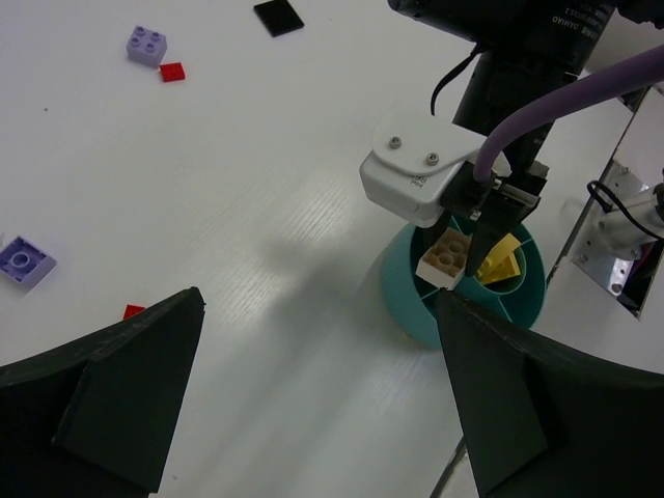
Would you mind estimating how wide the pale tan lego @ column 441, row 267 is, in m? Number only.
0.032
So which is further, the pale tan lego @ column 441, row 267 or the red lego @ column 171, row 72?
red lego
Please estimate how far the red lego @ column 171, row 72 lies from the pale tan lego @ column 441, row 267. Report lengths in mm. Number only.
362
